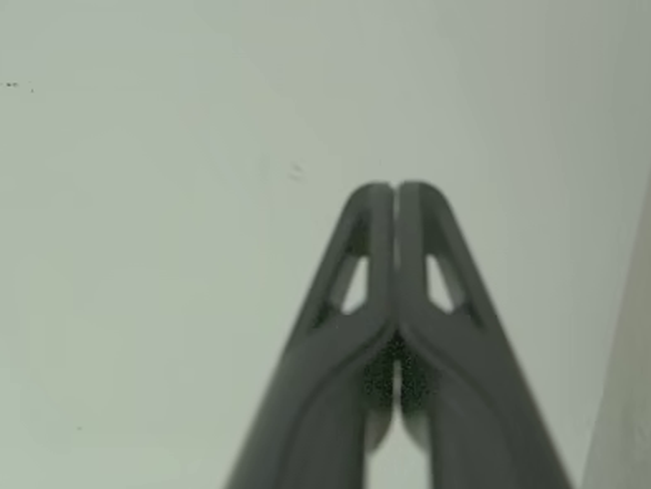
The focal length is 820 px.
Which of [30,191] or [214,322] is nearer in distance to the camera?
[30,191]

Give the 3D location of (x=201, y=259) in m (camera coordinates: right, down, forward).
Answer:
(-0.117, 0.012, 0.782)

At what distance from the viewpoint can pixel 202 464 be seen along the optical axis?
0.941 m

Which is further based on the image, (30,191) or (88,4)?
(30,191)

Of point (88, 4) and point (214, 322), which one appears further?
point (214, 322)

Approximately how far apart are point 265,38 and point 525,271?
335 mm

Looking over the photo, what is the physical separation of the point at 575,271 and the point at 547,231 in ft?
0.164

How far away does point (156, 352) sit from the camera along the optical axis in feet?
2.803

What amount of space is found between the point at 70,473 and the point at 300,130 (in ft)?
1.625

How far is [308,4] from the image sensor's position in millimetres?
614

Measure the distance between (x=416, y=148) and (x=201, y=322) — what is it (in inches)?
11.52

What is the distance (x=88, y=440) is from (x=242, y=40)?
19.39 inches

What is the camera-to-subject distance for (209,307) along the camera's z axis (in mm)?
819

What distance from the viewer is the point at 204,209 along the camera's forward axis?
74.5cm

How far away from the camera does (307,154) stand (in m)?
0.703

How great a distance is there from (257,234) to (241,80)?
0.161m

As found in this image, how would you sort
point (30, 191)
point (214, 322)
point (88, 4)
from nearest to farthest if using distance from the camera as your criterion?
point (88, 4)
point (30, 191)
point (214, 322)

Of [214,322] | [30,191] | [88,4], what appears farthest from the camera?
[214,322]

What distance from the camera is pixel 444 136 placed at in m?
0.681

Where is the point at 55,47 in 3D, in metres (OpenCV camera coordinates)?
(-0.217, -0.160, 0.653)

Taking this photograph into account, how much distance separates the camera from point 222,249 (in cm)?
77.3

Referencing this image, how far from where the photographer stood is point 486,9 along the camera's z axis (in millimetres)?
605

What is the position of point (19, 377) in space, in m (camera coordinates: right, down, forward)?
(-0.312, 0.133, 0.863)
